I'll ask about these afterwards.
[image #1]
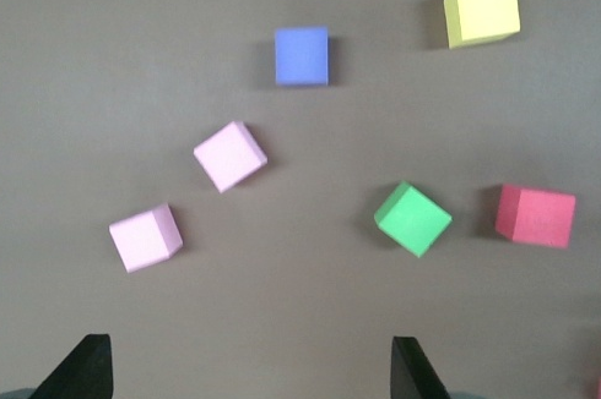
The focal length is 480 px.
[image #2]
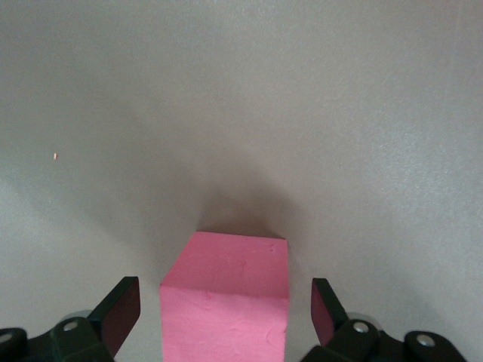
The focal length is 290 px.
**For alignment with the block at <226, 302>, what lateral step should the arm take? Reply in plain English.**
For the block at <226, 302>: 0.003m to the right.

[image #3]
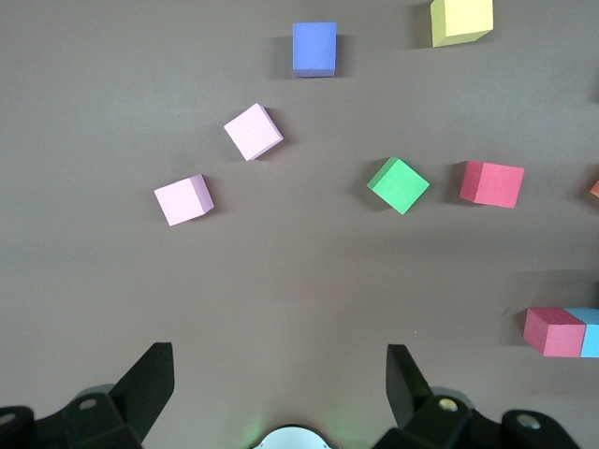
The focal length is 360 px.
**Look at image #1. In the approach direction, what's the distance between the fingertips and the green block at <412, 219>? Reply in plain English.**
0.393m forward.

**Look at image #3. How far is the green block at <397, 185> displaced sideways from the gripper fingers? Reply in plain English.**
About 0.151m to the right.

